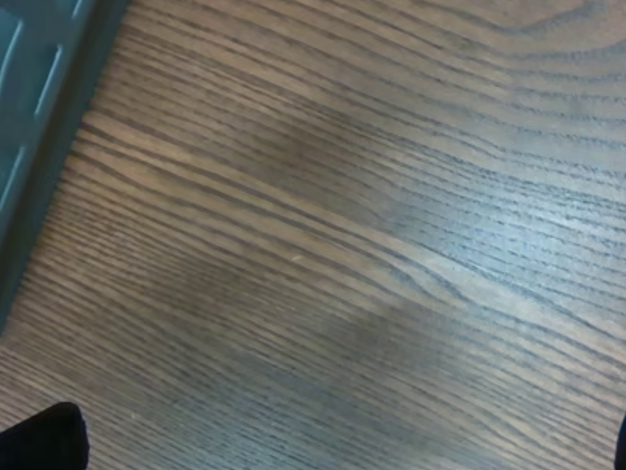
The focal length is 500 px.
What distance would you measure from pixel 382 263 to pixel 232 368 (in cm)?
8.0

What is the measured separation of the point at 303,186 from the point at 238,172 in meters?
0.029

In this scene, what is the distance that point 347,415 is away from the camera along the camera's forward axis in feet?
0.699

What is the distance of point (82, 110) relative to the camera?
0.747ft

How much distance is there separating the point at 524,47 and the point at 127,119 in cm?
17.4

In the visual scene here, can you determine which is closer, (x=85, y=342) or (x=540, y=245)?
(x=540, y=245)

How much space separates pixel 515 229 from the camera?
8.11 inches

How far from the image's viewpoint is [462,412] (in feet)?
0.678

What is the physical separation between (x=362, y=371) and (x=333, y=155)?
0.094 meters

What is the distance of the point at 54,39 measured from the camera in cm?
17.6

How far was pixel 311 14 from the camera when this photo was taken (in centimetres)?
22.0

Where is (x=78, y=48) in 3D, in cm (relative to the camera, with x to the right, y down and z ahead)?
(-8.7, -6.9, 19.5)

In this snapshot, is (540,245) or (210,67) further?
(210,67)

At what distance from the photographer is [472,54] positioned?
0.689 feet

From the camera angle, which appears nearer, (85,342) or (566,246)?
(566,246)

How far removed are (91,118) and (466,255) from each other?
0.575 feet

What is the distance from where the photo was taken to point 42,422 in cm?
8.6

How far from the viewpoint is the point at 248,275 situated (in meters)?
0.220

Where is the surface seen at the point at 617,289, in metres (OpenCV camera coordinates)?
(0.127, 0.023, 0.200)

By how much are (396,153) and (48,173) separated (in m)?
0.147

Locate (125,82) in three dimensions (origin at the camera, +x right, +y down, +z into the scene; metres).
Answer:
(-0.082, -0.067, 0.230)
